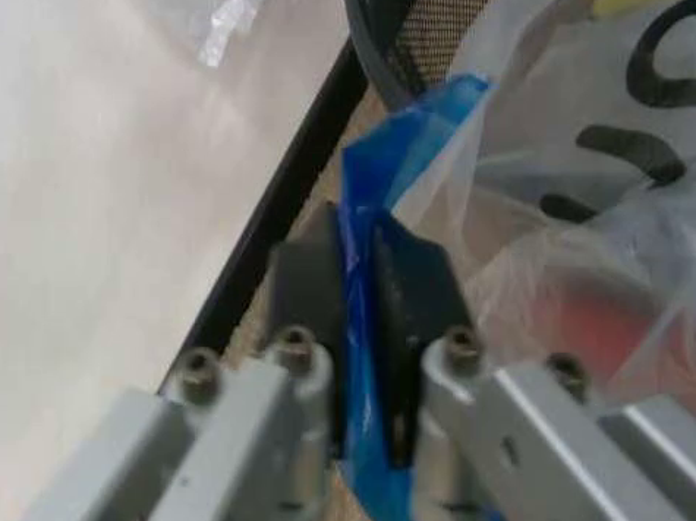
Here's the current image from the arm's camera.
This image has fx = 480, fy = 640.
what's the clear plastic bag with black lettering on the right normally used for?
it's normally used for holding or carrying things.
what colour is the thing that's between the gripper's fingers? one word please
blue
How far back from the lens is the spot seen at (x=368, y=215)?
Approximately 129 millimetres.
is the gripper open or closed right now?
closed on something
